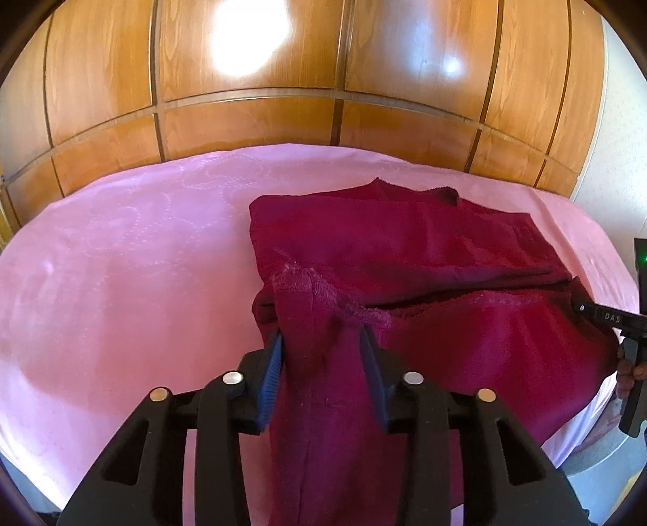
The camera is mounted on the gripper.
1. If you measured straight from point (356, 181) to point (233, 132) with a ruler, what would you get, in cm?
~29 centimeters
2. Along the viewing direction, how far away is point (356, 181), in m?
~0.39 meters
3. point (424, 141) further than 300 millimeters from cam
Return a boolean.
true
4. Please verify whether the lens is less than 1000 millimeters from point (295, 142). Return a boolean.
true
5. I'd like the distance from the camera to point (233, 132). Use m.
~0.45 meters
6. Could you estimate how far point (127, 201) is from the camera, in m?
~0.31 meters
